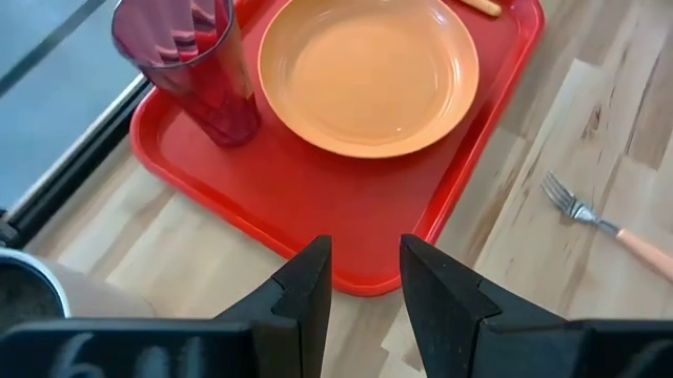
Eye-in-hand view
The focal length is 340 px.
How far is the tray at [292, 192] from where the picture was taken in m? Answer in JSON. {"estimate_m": 0.369}
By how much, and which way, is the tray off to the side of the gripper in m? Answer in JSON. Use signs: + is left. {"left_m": 0.061}
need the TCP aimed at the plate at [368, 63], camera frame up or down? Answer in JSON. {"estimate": "up"}
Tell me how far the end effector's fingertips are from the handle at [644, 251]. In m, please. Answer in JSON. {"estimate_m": 0.394}
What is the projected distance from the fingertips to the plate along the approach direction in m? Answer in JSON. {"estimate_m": 0.352}
